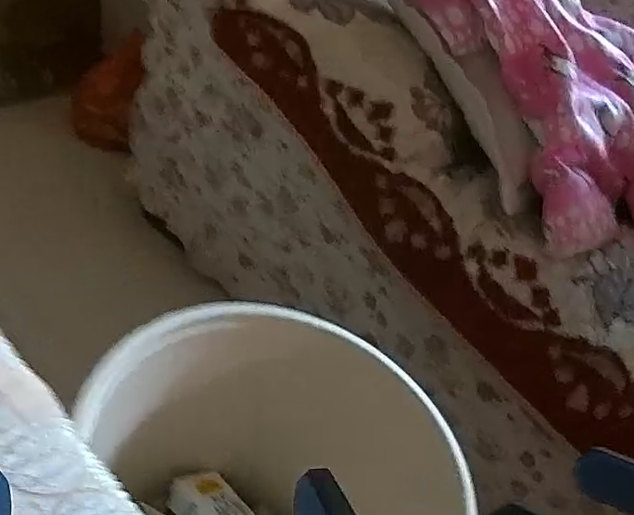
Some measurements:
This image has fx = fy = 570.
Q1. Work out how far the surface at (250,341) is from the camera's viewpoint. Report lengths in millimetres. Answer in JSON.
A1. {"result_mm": 411}

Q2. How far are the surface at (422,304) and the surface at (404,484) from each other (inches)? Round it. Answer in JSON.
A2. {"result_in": 11}

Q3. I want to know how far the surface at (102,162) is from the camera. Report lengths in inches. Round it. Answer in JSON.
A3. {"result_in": 45}

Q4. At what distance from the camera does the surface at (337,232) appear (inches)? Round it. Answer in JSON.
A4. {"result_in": 28}

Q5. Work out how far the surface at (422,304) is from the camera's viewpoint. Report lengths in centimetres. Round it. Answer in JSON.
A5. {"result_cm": 64}

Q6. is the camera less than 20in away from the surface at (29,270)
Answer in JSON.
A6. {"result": false}

